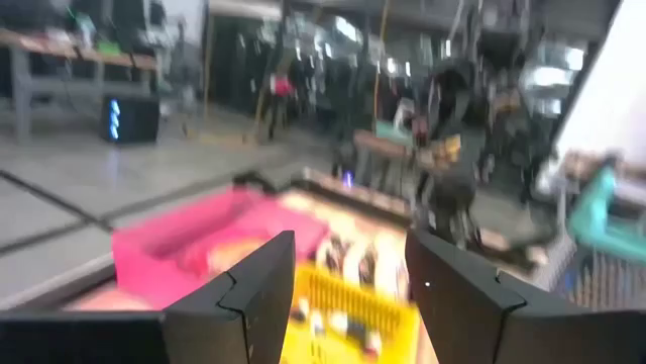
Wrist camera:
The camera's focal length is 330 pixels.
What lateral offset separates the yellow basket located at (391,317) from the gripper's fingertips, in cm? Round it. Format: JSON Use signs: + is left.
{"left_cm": -7}
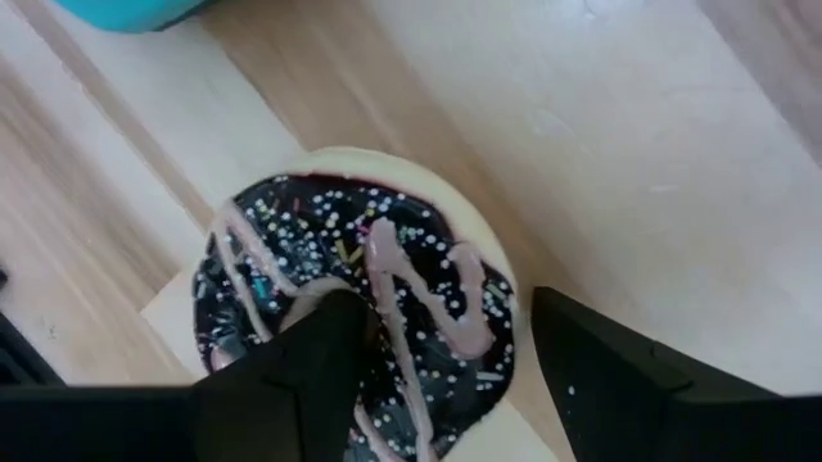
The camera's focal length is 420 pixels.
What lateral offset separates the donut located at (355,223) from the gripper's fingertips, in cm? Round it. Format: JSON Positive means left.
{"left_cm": 2}
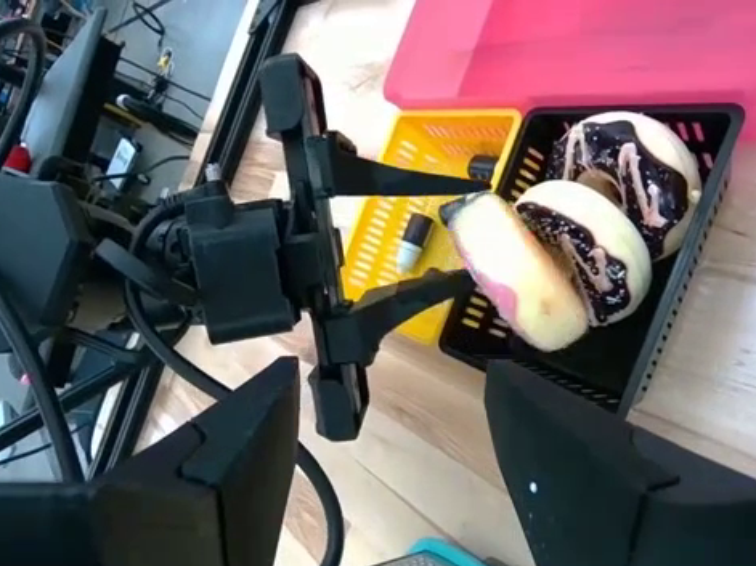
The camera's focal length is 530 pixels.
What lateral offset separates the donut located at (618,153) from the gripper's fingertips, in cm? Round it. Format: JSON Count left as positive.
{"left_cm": -12}
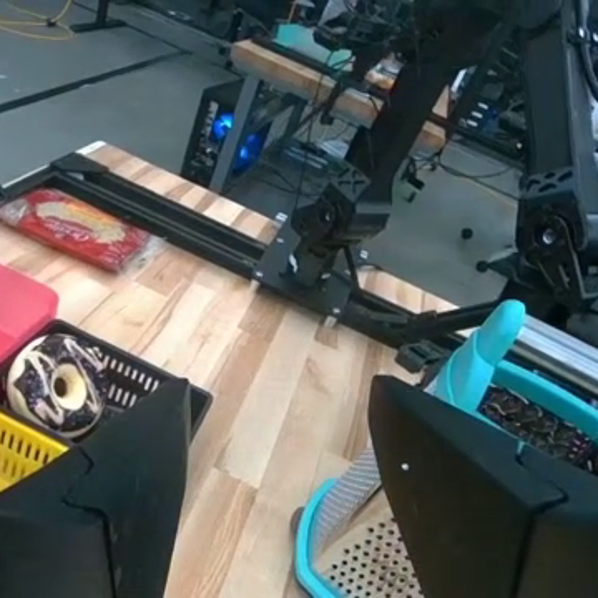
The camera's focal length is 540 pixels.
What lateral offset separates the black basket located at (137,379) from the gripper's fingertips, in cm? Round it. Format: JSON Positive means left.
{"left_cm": 10}
